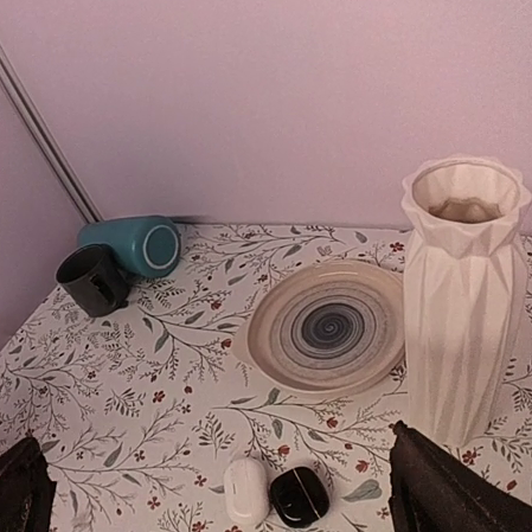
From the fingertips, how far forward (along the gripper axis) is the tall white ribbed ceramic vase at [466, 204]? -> Looks like 13.1cm.
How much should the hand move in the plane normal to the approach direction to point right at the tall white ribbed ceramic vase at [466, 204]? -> The gripper should go 14.5cm right and 2.8cm up.
